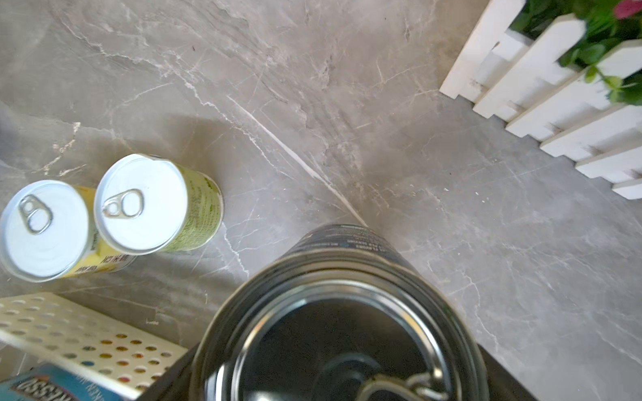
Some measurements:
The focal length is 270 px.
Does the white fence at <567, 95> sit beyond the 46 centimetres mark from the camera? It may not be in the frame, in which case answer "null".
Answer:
No
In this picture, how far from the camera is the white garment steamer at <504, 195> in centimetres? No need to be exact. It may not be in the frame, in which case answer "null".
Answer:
null
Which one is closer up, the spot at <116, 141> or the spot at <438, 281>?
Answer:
spot at <438, 281>
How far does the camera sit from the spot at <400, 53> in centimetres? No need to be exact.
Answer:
28
